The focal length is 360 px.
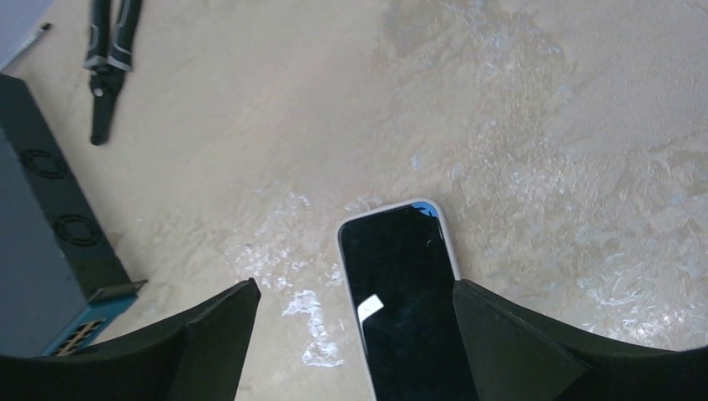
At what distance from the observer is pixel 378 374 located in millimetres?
236

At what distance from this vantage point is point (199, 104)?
312mm

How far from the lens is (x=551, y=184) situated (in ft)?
0.713

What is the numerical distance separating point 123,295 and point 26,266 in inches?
3.58

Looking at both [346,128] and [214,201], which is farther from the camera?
[214,201]

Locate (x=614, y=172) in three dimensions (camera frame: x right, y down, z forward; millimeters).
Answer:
(146, -19, 206)

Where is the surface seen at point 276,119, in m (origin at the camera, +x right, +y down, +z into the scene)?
(-0.066, -0.068, 0.285)

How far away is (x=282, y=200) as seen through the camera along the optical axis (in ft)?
0.919

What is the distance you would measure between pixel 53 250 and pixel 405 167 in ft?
0.998

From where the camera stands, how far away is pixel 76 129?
1.198 ft

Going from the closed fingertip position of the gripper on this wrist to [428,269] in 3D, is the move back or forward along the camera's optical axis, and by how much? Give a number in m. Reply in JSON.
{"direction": "forward", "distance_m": 0.080}

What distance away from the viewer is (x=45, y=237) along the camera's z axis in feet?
1.011

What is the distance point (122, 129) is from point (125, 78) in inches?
1.96

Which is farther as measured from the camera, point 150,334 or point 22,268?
point 22,268

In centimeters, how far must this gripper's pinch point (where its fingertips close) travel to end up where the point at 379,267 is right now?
9.3

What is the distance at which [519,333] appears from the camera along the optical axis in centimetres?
9.0

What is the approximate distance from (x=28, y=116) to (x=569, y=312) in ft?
1.676

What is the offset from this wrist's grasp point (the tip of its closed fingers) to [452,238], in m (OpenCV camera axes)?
(0.061, -0.005, 0.088)

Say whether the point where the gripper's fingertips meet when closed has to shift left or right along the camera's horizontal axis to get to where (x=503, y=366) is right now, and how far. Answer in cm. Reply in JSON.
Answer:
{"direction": "right", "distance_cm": 4.1}

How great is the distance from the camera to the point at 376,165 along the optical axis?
0.255m

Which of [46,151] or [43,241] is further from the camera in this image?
[46,151]

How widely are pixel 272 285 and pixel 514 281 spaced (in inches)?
6.84

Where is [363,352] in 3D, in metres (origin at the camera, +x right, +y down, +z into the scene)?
(0.002, 0.097, 0.240)

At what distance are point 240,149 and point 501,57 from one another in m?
0.204

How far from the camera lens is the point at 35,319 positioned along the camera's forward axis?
310 millimetres

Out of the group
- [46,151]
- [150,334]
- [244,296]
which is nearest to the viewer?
[150,334]

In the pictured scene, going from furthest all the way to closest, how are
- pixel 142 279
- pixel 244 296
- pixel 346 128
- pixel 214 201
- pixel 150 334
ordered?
pixel 142 279, pixel 214 201, pixel 346 128, pixel 244 296, pixel 150 334
